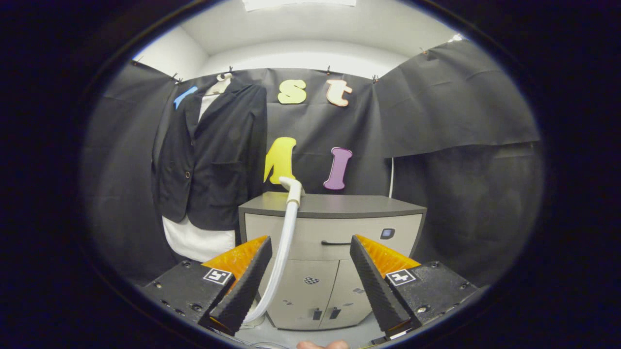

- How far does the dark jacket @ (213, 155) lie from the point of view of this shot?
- Looks like 0.433 metres.
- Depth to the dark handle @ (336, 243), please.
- Somewhere near 0.375 metres.
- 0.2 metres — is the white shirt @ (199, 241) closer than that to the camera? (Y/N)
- N.
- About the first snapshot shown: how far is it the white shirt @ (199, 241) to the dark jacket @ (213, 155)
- Best guess: 0.347 metres.
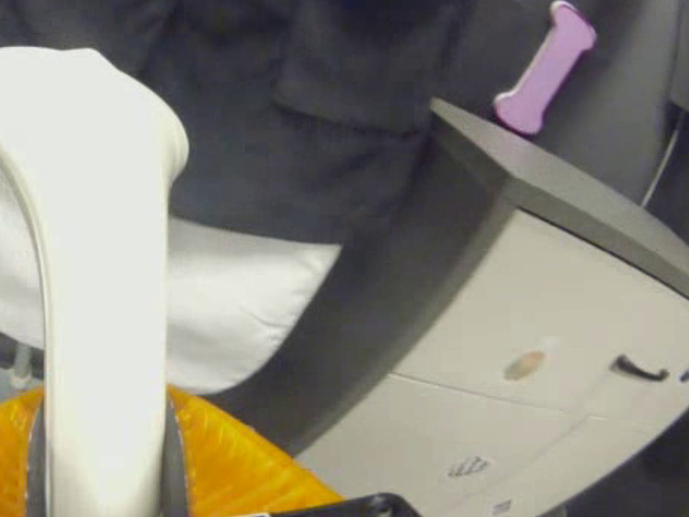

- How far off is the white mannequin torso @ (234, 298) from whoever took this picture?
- 0.354 metres.
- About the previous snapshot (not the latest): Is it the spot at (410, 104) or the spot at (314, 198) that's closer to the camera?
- Looks like the spot at (314, 198).
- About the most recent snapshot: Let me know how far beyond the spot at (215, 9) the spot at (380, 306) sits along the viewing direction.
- 0.096 metres.
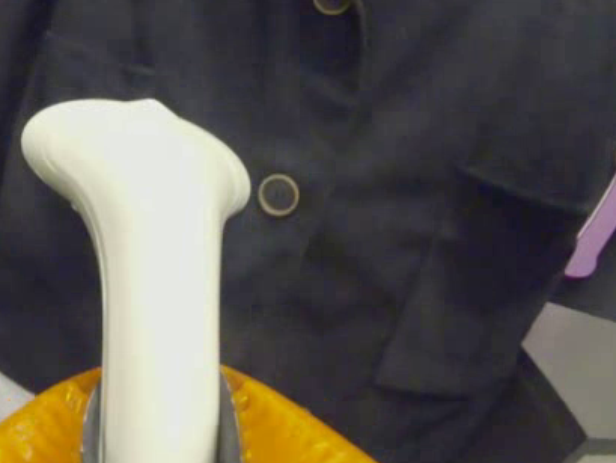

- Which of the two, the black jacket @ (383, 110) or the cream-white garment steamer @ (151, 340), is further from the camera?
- The black jacket.
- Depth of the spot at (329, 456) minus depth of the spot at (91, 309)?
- Around -0.160 metres, I think.
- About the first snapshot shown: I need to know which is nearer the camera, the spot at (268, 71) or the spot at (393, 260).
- The spot at (393, 260) is closer.
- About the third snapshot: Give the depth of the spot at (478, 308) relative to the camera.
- The spot at (478, 308) sits about 0.292 metres away.
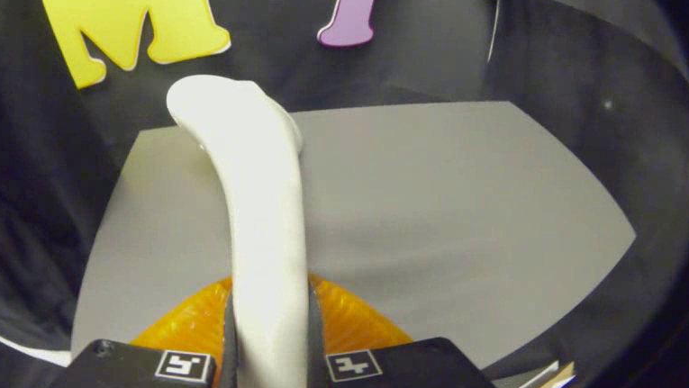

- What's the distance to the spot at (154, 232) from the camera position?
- It's 0.172 metres away.
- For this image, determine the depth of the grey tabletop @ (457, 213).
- 0.221 metres from the camera.
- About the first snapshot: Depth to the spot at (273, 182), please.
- That's 0.937 metres.
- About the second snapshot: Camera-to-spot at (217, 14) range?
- Its depth is about 0.266 metres.
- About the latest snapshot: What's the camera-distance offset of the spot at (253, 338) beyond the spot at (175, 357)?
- by 0.036 metres
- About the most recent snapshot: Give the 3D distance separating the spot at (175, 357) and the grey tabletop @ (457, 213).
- ~0.213 metres
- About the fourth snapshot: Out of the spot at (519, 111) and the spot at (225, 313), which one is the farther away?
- The farther one is the spot at (519, 111).
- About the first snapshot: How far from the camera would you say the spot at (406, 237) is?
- 0.392 metres from the camera.
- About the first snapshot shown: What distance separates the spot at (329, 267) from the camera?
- Close to 0.376 metres.
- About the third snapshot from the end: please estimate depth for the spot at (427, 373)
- The depth is 0.343 metres.
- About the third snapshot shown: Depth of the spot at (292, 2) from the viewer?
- The camera is 0.248 metres from the spot at (292, 2).
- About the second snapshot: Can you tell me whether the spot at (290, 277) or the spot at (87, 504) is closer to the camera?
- The closer one is the spot at (87, 504).
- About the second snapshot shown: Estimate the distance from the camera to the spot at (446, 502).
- I'd say 0.498 metres.
